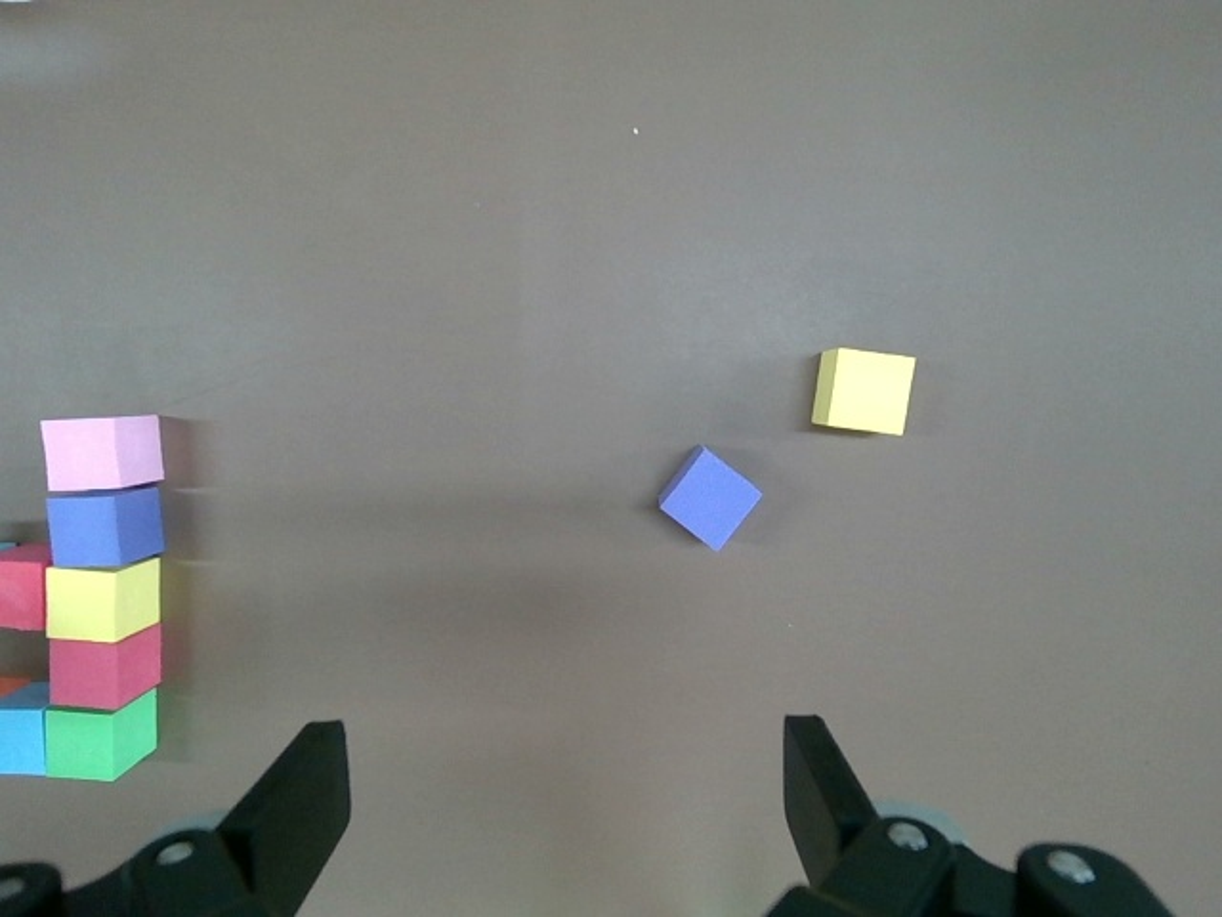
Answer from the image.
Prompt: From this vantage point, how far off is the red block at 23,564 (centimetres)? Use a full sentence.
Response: The red block at 23,564 is at a depth of 62.9 cm.

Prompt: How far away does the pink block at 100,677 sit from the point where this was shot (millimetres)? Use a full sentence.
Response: The camera is separated from the pink block at 100,677 by 630 mm.

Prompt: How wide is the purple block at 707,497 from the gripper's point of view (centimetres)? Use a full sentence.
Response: The physical width of the purple block at 707,497 comes out to 6.6 cm.

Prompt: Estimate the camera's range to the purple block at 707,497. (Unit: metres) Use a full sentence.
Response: Relative to the camera, the purple block at 707,497 sits at a depth of 0.594 m.

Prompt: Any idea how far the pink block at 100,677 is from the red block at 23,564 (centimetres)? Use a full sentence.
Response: Between the pink block at 100,677 and the red block at 23,564, the distance is 11.7 cm.

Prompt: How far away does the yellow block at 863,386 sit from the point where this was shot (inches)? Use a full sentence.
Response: The z-distance from the camera to the yellow block at 863,386 is 22.8 in.

